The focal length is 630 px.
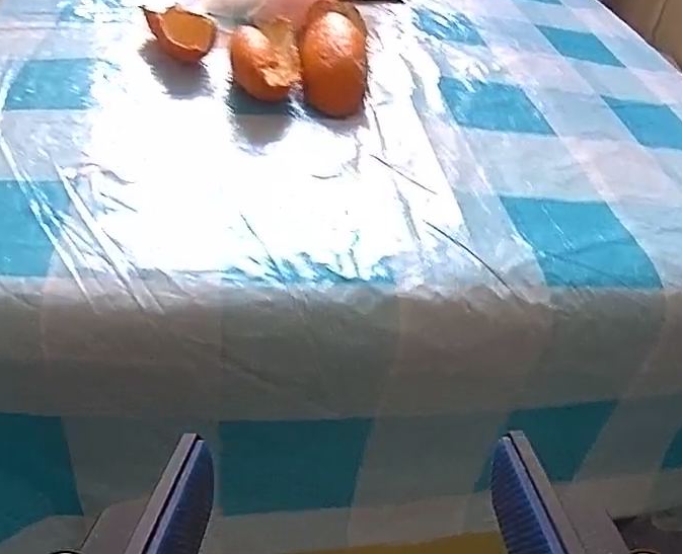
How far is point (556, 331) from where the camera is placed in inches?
8.12

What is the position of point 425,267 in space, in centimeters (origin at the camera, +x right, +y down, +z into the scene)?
(2.8, -0.3, 20.5)

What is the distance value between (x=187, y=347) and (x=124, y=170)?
0.270ft

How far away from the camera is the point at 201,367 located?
18.6 centimetres

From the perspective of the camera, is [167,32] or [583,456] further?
[167,32]

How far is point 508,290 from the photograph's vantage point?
0.20 metres

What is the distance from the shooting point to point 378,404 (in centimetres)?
21.0

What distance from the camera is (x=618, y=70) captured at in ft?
1.24

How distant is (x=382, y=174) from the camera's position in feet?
0.80

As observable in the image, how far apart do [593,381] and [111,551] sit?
0.20m

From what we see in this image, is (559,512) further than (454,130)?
No

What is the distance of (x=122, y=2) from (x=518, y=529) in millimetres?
373

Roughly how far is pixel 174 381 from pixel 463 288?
97 millimetres

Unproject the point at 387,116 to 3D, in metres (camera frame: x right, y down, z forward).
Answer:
(0.021, -0.074, 0.280)

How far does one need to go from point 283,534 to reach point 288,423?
0.07 m

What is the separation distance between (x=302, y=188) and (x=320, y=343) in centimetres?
6.7

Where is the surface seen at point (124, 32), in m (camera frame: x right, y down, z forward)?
(-0.122, -0.137, 0.316)

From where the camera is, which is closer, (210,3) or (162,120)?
(162,120)

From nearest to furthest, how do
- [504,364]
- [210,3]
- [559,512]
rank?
[559,512], [504,364], [210,3]

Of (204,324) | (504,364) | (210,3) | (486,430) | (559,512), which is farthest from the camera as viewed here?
(210,3)

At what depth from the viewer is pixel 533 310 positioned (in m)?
0.20

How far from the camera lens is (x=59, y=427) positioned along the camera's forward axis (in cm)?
19.0

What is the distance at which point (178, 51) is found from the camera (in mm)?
286
